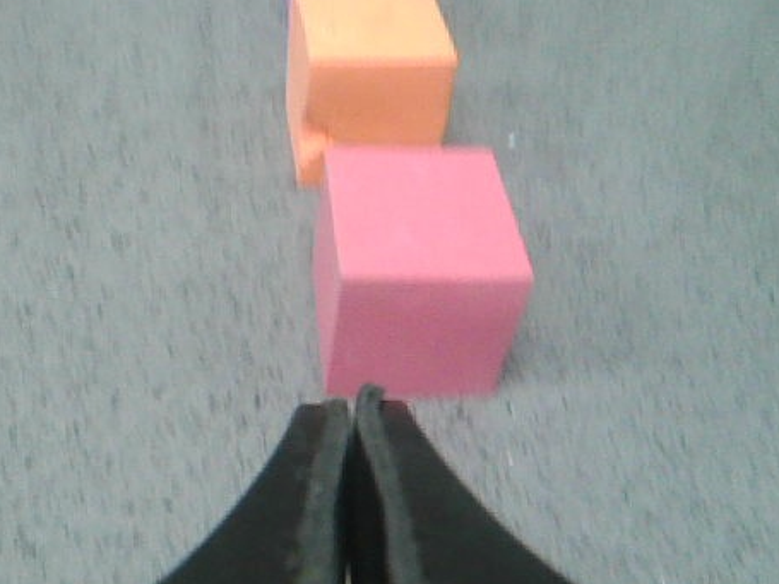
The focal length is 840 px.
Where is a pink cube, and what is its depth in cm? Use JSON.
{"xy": [422, 266], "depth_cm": 24.8}
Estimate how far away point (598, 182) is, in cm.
38.1
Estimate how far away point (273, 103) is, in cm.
40.1
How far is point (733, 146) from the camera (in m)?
0.410
